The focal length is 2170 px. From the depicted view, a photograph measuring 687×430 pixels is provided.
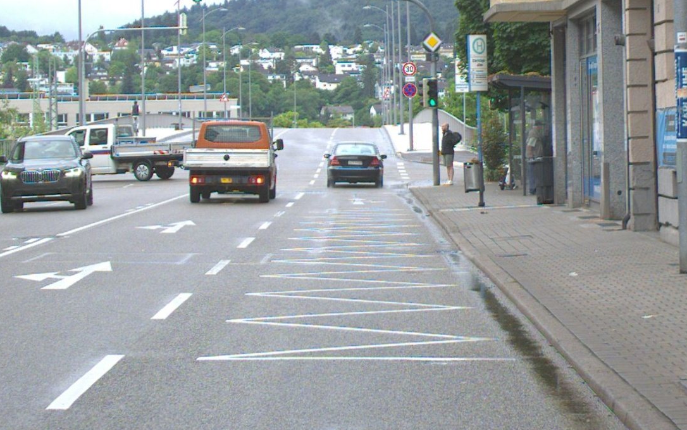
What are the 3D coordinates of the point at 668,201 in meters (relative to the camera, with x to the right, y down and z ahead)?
(4.54, -0.19, 30.19)

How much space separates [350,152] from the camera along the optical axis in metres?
64.4

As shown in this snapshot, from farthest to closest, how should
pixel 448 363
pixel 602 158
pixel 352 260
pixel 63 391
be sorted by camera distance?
1. pixel 602 158
2. pixel 352 260
3. pixel 448 363
4. pixel 63 391

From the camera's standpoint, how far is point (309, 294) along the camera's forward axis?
2157 centimetres

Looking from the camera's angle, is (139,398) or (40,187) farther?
(40,187)

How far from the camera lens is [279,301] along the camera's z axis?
20.5 metres

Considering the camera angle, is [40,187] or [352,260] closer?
[352,260]

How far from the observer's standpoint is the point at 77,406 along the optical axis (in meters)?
13.0

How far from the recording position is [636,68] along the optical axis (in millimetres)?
33598

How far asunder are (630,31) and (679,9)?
6.81 m

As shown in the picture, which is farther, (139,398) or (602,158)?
(602,158)

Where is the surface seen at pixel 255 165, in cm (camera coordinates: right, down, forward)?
(-212, -118, 5213)

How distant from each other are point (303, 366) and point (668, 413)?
12.6ft

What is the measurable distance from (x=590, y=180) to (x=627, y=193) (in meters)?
5.21

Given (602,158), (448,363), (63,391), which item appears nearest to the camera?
(63,391)

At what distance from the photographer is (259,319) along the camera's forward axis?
18.6m

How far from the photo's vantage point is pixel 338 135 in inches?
2542

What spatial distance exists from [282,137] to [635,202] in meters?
19.4

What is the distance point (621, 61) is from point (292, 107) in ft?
63.1

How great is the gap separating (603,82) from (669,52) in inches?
318

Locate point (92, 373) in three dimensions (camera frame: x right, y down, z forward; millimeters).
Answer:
(-1684, 1053, 14626)

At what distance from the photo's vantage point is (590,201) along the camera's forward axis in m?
38.9

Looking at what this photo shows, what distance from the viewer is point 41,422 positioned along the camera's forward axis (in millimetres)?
12201
